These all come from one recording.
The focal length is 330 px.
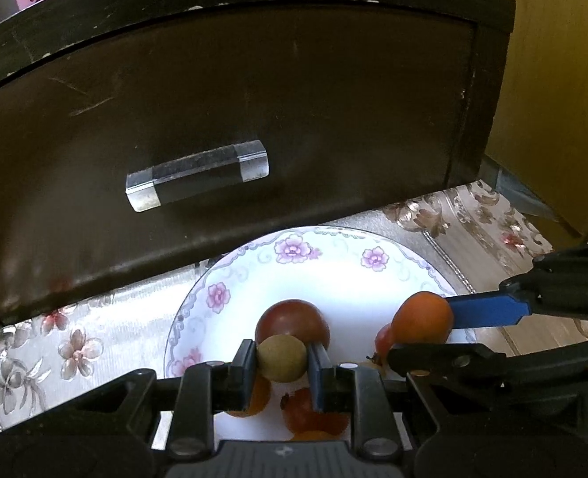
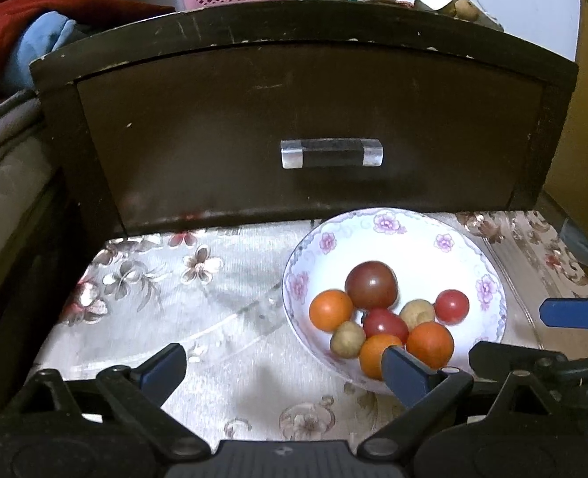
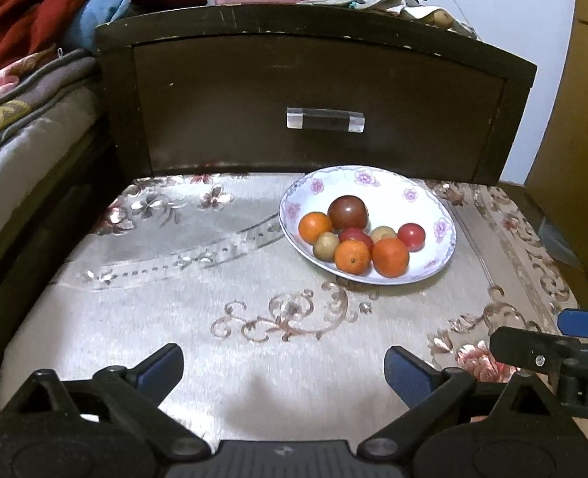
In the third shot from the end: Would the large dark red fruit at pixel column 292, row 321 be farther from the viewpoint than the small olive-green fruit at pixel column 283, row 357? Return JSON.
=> {"result": true}
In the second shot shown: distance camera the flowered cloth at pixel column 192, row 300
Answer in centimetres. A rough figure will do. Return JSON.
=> {"result_cm": 28}
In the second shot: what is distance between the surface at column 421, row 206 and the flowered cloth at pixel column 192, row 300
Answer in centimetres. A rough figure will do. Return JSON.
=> {"result_cm": 25}
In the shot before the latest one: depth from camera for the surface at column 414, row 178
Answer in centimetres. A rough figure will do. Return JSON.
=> {"result_cm": 32}
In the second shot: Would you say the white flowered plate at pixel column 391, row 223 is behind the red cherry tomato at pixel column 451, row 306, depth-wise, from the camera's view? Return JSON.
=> {"result": true}
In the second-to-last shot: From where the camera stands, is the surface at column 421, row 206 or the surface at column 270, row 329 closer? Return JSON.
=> {"result": "surface at column 270, row 329"}
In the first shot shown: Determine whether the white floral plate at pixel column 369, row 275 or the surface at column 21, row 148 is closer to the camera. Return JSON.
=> {"result": "surface at column 21, row 148"}
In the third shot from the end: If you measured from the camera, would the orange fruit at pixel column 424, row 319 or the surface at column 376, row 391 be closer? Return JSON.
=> {"result": "surface at column 376, row 391"}
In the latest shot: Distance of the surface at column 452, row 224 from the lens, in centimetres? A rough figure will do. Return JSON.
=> {"result_cm": 32}
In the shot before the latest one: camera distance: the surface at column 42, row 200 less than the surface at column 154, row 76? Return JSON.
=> {"result": false}
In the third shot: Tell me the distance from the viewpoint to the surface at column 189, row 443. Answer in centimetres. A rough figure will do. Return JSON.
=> {"result_cm": 6}
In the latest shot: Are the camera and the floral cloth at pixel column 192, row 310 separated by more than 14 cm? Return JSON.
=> {"result": true}
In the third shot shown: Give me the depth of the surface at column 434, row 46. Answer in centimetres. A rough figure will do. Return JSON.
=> {"result_cm": 30}
